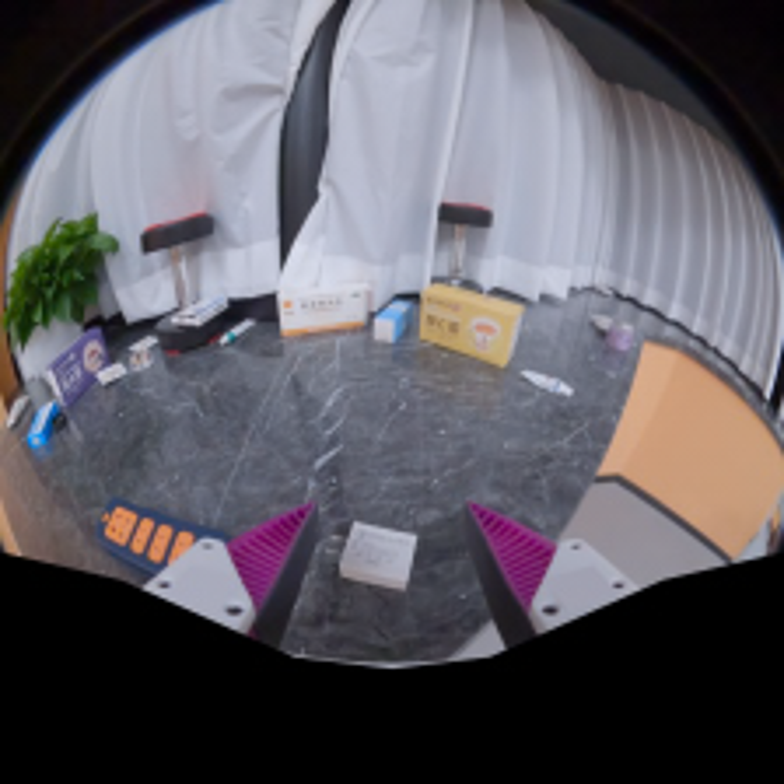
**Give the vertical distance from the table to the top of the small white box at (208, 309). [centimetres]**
7.6

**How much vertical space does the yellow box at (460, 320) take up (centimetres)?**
9.9

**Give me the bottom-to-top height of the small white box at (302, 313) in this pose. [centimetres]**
7.3

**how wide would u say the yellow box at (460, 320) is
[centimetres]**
10.4

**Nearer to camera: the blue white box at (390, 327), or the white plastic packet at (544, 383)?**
white plastic packet

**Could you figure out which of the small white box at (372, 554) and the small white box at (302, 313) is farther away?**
small white box at (302, 313)

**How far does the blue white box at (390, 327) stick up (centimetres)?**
4.4

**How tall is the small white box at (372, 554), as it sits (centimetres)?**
2.9

